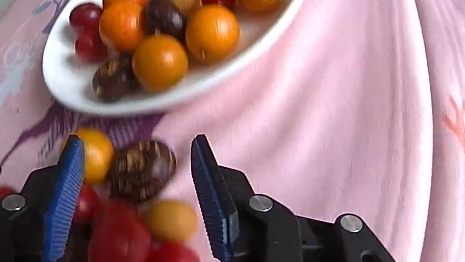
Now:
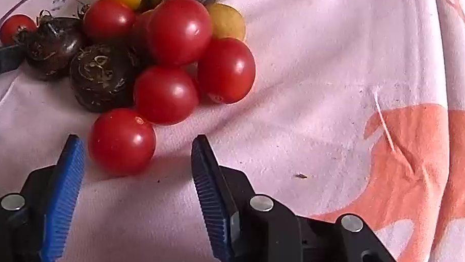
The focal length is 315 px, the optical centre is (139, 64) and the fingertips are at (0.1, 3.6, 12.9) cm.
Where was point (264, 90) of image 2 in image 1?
out of view
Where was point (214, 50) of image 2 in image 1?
[157, 258]
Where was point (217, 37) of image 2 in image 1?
[162, 241]
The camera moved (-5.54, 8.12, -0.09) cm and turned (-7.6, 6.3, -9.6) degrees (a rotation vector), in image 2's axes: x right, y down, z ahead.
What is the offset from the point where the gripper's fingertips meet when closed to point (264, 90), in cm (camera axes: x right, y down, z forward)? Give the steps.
In image 1: out of view, so can't triangulate
Depth ≈ 14.3 cm
Right of the camera ≈ 6.1 cm
Down from the camera ≈ 1.3 cm
From the fingertips = (right, down, depth) − fingertips = (6.1, 1.3, 14.3) − (0.1, 3.6, 12.9) = (6.0, -2.3, 1.4) cm
Would closing now pinch that exact spot? no
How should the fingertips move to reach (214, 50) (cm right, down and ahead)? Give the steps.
In image 1: (157, 258)
Lens distortion: too large to triangulate
Depth ≈ 13.5 cm
Right of the camera = (x − centre x) × depth / focal length = (214 − 139) × 13.5 / 315 = 3.2 cm
Down from the camera = (y − centre y) × depth / focal length = (50 − 64) × 13.5 / 315 = -0.6 cm
From the fingertips = (right, down, depth) − fingertips = (3.2, -0.6, 13.5) − (0.1, 3.6, 12.9) = (3.1, -4.2, 0.6) cm
Would closing now pinch that exact spot? no
